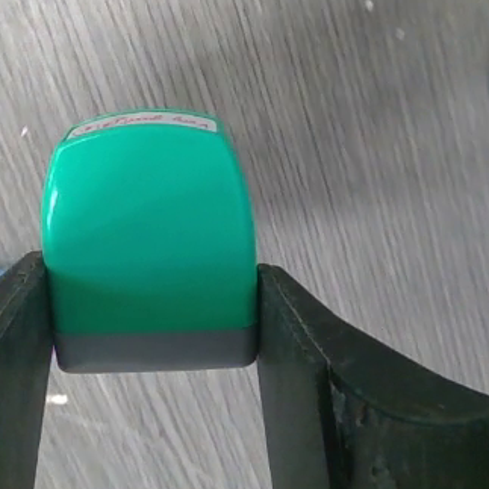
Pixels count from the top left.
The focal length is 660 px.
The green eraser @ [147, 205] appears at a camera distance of 12.9 cm.
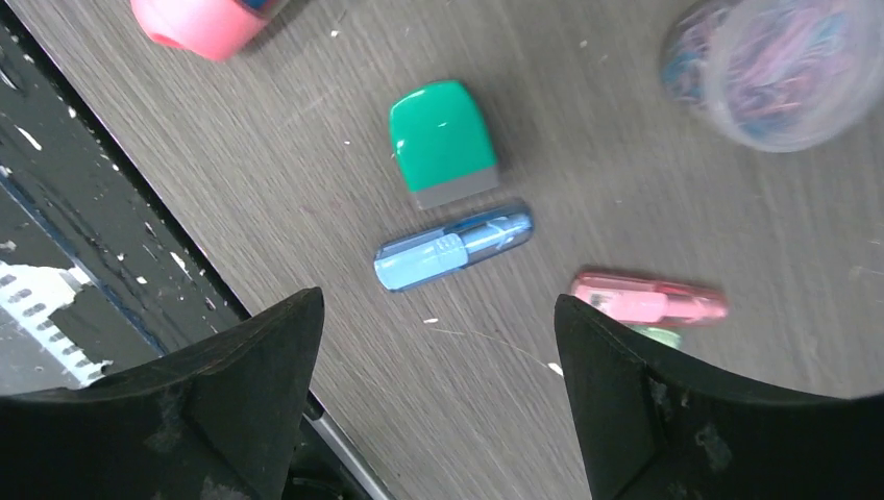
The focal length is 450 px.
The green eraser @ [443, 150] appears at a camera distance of 20.3 cm.
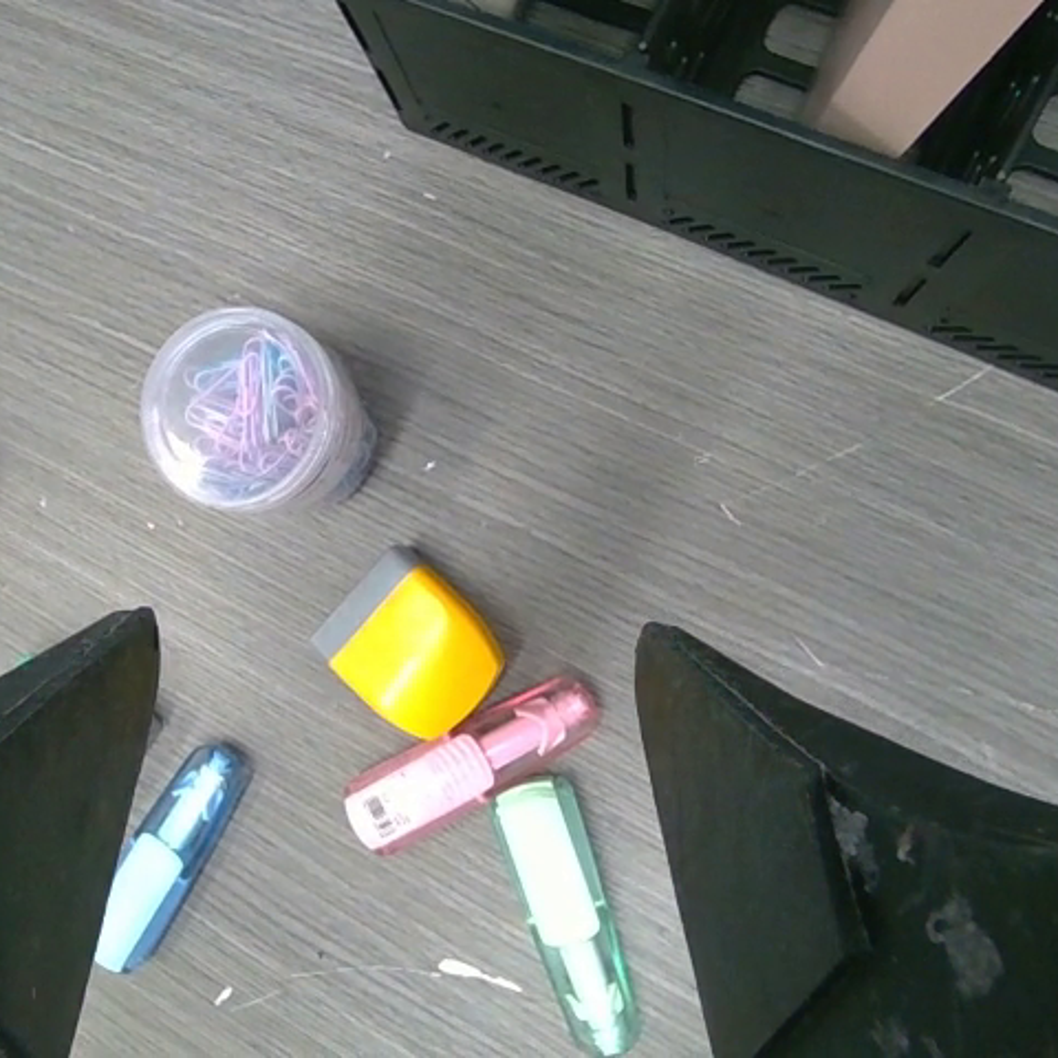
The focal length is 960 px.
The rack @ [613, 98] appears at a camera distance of 23.2 cm.
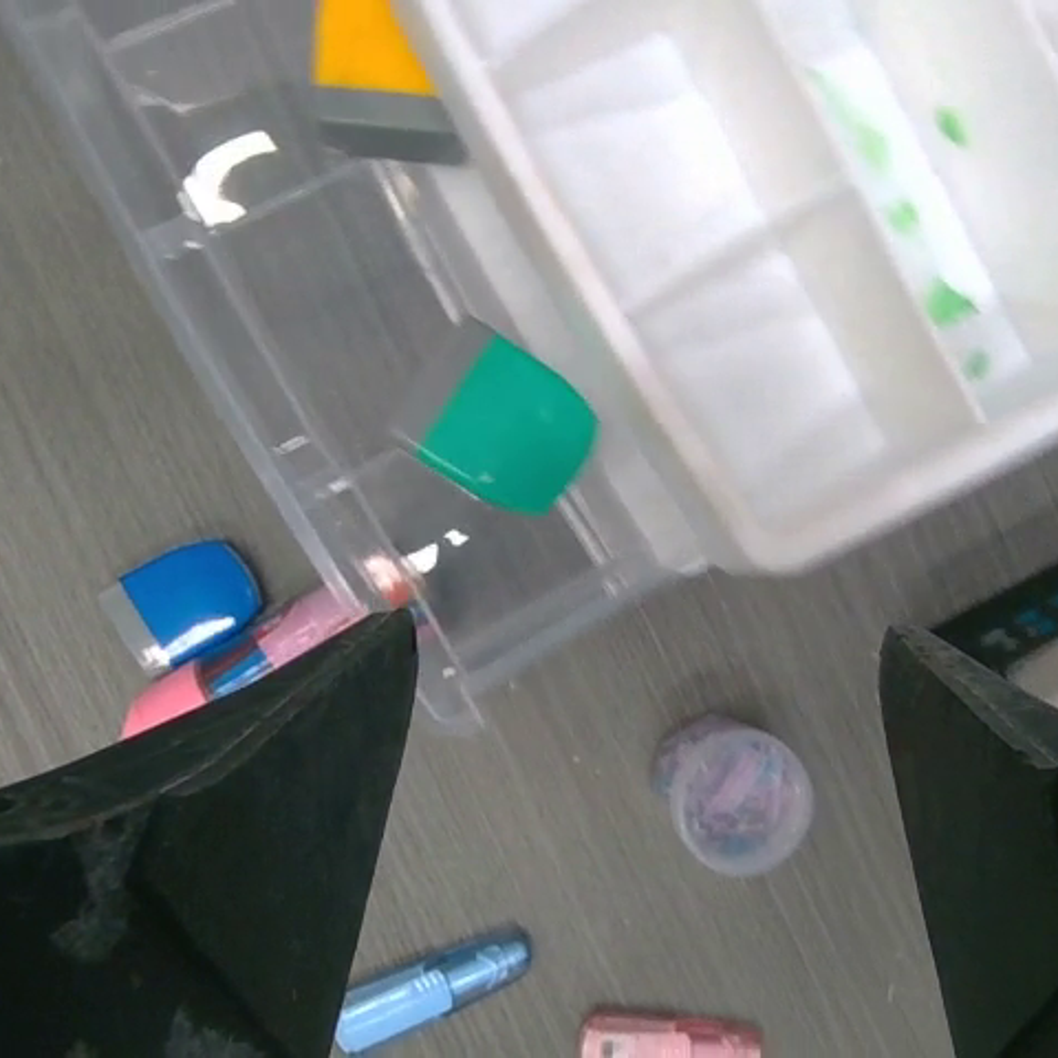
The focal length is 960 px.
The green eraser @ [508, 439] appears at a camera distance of 27.1 cm.
